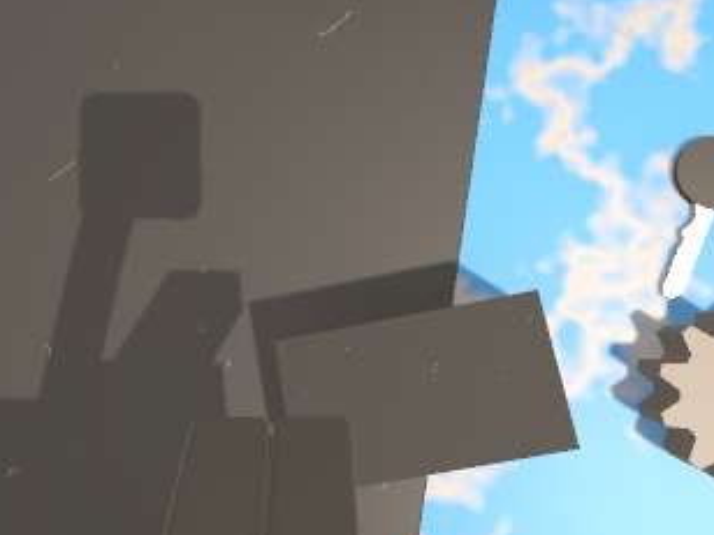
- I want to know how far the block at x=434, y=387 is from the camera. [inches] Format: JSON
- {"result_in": 6.6}
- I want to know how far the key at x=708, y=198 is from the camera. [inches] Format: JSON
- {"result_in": 8.2}
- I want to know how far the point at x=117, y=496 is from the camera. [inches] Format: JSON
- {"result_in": 8.7}
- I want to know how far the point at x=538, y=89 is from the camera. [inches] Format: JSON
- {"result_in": 8.5}
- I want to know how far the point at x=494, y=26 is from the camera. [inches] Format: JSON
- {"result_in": 8.6}
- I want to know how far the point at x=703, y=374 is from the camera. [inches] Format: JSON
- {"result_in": 7.4}
